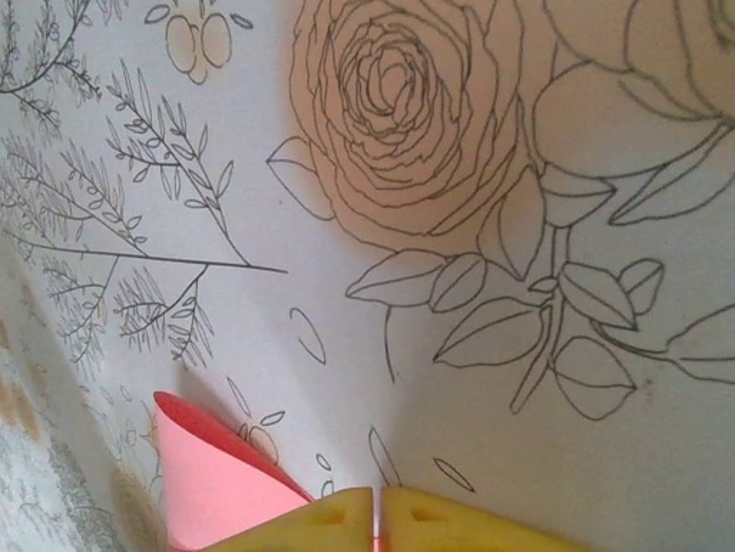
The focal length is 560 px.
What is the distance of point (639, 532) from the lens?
0.062 meters

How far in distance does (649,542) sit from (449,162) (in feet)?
0.163

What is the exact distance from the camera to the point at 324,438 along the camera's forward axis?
99 mm

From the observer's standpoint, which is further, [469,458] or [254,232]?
[254,232]

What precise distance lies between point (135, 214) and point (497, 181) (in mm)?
91

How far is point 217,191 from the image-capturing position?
0.333 ft

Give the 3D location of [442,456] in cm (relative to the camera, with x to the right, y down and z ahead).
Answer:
(1.1, 2.6, 8.1)

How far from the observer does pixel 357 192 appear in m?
0.079

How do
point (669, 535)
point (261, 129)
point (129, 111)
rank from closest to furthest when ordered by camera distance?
point (669, 535), point (261, 129), point (129, 111)

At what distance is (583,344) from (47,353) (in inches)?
7.76

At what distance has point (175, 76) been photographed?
101mm

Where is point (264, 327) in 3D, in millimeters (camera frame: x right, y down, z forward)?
(-19, 10, 103)

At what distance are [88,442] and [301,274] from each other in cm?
15.0

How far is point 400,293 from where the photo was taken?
0.078m

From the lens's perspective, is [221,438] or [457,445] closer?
[457,445]

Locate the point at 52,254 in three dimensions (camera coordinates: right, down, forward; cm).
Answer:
(-9.6, -0.6, 17.0)

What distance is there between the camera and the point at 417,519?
0.076 meters

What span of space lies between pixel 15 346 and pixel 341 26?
219 mm

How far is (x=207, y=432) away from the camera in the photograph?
0.121 metres

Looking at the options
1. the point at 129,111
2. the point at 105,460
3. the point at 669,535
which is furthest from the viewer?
the point at 105,460

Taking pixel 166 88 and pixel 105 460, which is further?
pixel 105 460

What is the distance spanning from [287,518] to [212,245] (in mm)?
53

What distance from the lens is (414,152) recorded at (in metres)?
0.070
